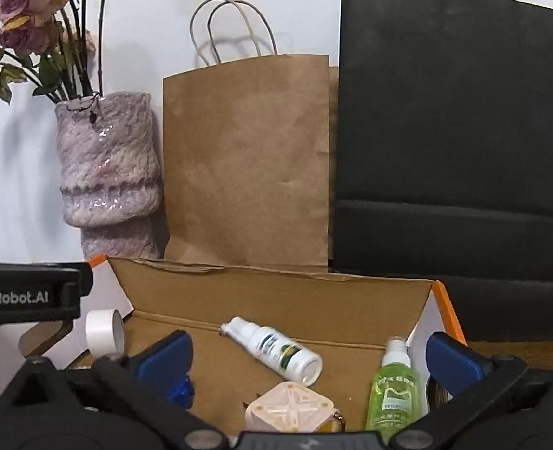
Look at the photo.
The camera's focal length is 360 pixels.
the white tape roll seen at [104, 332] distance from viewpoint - 0.269 metres
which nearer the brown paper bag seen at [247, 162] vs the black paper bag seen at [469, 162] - the black paper bag
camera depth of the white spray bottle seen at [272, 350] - 0.263 metres
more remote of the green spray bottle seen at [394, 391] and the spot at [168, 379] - the green spray bottle seen at [394, 391]
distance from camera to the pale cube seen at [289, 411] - 0.189 metres
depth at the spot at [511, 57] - 0.235 metres
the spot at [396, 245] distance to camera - 0.301 metres
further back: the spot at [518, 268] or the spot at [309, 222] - the spot at [309, 222]
